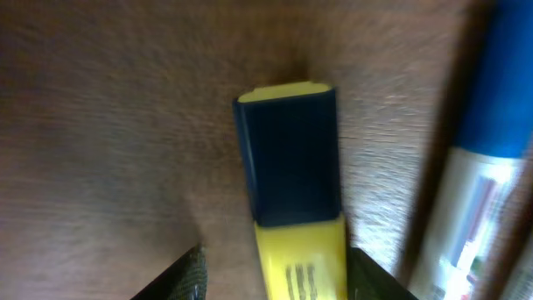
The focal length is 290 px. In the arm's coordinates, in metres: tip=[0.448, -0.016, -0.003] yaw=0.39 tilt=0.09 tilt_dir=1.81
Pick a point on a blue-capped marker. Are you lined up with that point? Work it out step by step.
Blue-capped marker: pixel (519, 61)
Spot straight below the gripper: (276, 261)
Error right in the picture ≈ 0.056 m
Error up in the picture ≈ 0.063 m
Picture right, in the arm's axes = (cos(yaw), sin(yaw)) = (cos(0.39), sin(0.39)) = (0.925, 0.380)
Picture up, in the arm's axes = (-sin(yaw), cos(yaw)) = (-0.380, 0.925)
Move = error right × picture right + error up × picture up = 0.056 × (0.925, 0.380) + 0.063 × (-0.380, 0.925) = (0.028, 0.080) m
Target = tip + move = (0.448, -0.016) + (0.028, 0.080) = (0.476, 0.064) m
Distance to move = √(0.028² + 0.080²) = 0.085 m
Lined up (within 0.02 m)? 0.085 ≥ 0.02, so no
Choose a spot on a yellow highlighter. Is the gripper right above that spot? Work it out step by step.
Yellow highlighter: pixel (285, 117)
Spot straight below the gripper: (276, 261)
Error right in the picture ≈ 0.003 m
Error up in the picture ≈ 0.051 m
Picture right, in the arm's axes = (cos(yaw), sin(yaw)) = (cos(0.39), sin(0.39)) = (0.925, 0.380)
Picture up, in the arm's axes = (-sin(yaw), cos(yaw)) = (-0.380, 0.925)
Move = error right × picture right + error up × picture up = 0.003 × (0.925, 0.380) + 0.051 × (-0.380, 0.925) = (-0.017, 0.048) m
Target = tip + move = (0.448, -0.016) + (-0.017, 0.048) = (0.431, 0.032) m
Distance to move = √((-0.017)² + 0.048²) = 0.051 m
Lined up (within 0.02 m)? 0.051 ≥ 0.02, so no
